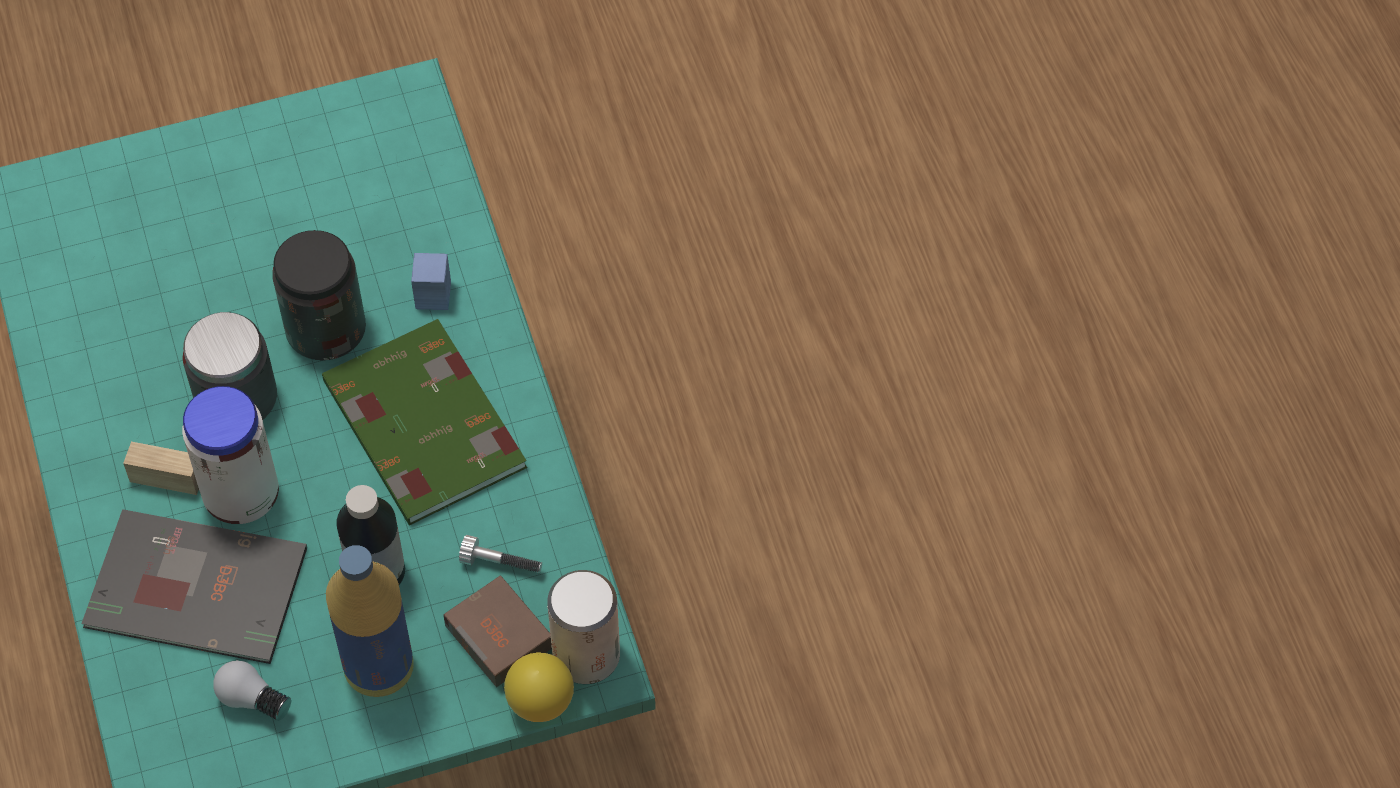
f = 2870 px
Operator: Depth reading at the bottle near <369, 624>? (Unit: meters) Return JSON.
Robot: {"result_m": 2.66}
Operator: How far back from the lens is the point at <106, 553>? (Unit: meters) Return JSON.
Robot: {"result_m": 2.86}
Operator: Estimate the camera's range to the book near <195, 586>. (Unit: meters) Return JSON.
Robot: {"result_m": 2.85}
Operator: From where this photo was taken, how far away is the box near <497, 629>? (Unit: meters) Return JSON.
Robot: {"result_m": 2.80}
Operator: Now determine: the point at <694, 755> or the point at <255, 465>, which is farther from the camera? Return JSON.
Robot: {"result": "point at <694, 755>"}
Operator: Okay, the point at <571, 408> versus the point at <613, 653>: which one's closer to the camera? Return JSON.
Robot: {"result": "point at <613, 653>"}
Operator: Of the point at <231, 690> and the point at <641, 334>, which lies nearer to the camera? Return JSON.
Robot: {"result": "point at <231, 690>"}
